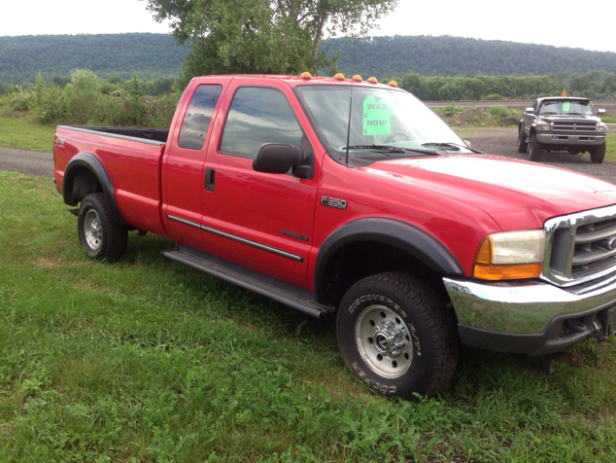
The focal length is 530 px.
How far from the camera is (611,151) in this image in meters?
15.3

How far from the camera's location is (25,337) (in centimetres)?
357

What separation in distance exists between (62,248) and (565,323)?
5018mm

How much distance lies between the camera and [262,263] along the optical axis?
3.76m

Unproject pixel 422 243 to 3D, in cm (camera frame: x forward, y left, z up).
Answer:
(274, -59, -6)

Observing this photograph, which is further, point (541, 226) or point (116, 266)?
point (116, 266)

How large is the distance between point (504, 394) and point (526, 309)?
826 millimetres

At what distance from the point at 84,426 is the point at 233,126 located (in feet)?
7.55

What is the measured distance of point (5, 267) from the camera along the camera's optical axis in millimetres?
4900

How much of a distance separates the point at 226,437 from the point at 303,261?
47.8 inches

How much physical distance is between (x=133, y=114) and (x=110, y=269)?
15449 millimetres

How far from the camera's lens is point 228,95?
412 centimetres

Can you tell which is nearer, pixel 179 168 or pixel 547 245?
pixel 547 245

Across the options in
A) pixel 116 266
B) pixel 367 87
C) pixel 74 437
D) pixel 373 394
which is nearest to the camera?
pixel 74 437

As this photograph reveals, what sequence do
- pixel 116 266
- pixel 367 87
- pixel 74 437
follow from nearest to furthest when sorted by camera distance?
pixel 74 437
pixel 367 87
pixel 116 266

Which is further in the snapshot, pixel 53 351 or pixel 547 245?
pixel 53 351

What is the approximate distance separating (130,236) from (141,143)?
2035 mm

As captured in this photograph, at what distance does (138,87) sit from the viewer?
62.9ft

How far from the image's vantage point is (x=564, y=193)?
291 cm

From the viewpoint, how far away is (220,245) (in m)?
4.09

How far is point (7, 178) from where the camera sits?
32.2 feet

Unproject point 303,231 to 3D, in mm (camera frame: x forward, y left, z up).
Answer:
(3389, 28, 3)

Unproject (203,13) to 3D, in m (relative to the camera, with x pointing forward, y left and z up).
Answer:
(18.41, 3.64, 7.60)
